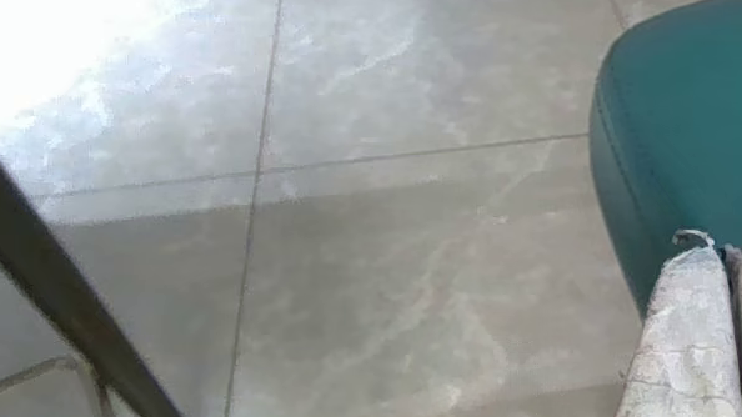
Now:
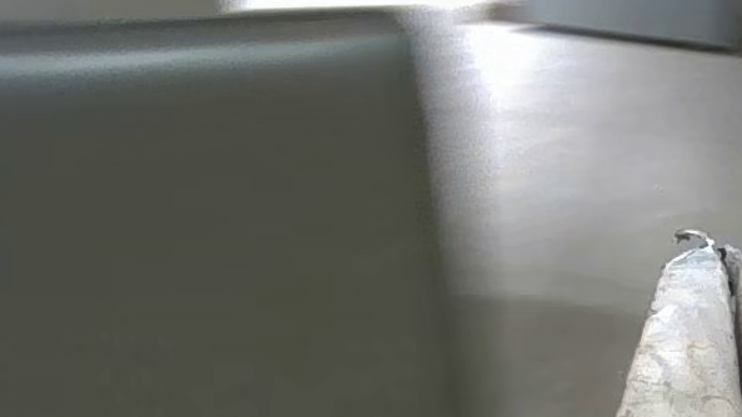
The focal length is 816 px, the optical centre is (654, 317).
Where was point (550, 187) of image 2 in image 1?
[208, 68]
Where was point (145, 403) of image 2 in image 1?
out of view
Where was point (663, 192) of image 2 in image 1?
[354, 43]
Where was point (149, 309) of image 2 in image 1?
out of view
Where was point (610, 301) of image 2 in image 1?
[317, 185]
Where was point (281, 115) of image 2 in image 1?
out of view
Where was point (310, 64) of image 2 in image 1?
out of view
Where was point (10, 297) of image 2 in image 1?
out of view
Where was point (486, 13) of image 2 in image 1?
out of view
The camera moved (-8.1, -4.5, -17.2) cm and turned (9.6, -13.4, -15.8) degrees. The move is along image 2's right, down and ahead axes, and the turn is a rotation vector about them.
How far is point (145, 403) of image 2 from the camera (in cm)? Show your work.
In image 1: out of view, so can't triangulate
Estimated depth ≈ 37.8 cm
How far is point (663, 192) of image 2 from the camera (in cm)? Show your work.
In image 1: (354, 43)
Lens distortion: small
Corrected for the turn = (354, 43) rotated by (-9.6, 13.4, 15.8) degrees = (622, 157)
Shift in x = 622 − 663 = -41 px
Pixels from centre = 622 − 654 = -32 px
Depth = (focal length × move right − pixels from centre × move ahead) ÷ shift = (816 × (-8.1) − (-32) × (-17.2)) ÷ (-41) = (-6609.6 − 550.4) ÷ (-41) = -7160 ÷ (-41) = 174.6 cm
